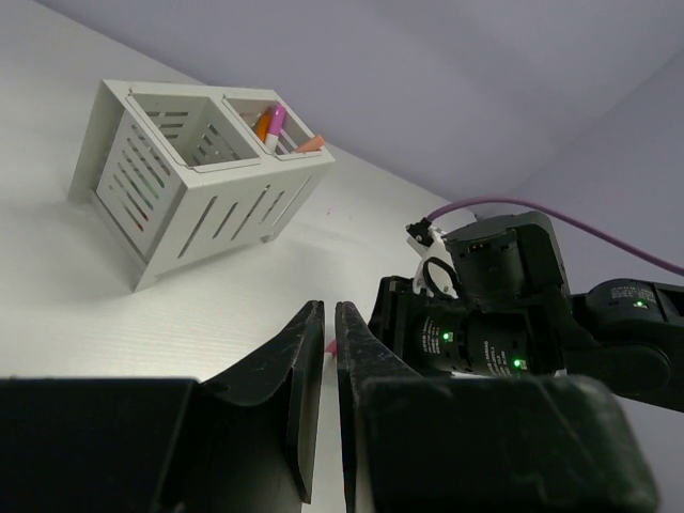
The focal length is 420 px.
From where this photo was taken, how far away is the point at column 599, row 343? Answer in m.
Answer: Somewhere near 0.261 m.
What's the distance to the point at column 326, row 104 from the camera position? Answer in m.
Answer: That's 0.696 m.
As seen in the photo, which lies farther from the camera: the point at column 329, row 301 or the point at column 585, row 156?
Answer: Probably the point at column 585, row 156.
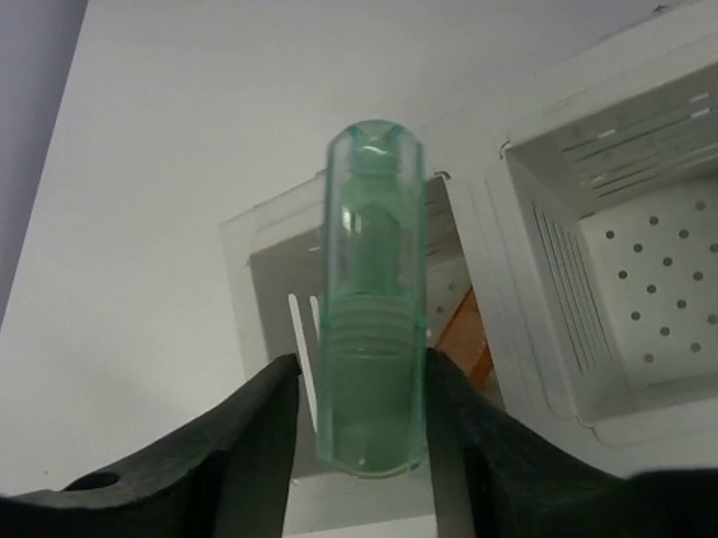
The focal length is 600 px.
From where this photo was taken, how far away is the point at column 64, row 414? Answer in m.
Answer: Somewhere near 0.464 m.
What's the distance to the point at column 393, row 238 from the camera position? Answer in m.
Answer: That's 0.140 m.
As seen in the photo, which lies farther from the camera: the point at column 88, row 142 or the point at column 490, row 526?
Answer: Probably the point at column 88, row 142.
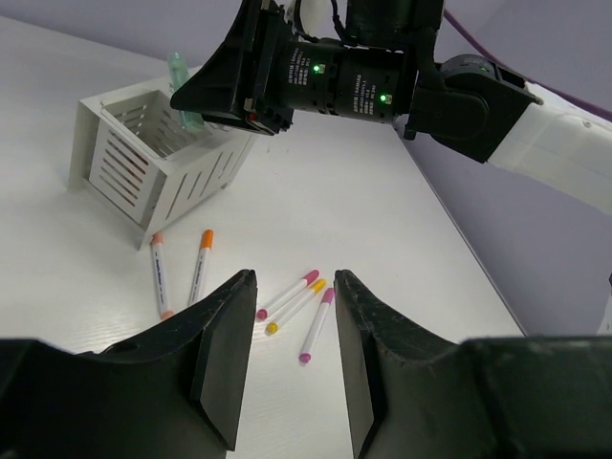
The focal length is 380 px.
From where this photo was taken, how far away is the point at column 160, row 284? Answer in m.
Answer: Somewhere near 0.411 m.
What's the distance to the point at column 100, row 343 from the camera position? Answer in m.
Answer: That's 0.349 m.
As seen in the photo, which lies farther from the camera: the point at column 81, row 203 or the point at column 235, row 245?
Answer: Probably the point at column 235, row 245.
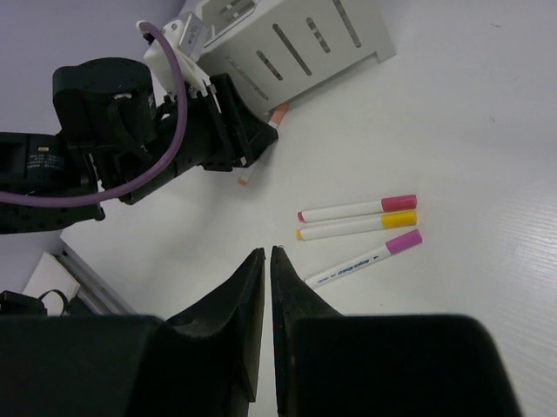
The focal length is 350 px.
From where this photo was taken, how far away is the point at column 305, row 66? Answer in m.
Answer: Somewhere near 0.386 m.
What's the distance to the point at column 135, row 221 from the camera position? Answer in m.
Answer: That's 0.554 m.
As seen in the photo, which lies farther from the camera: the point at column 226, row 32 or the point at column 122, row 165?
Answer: Probably the point at column 226, row 32.
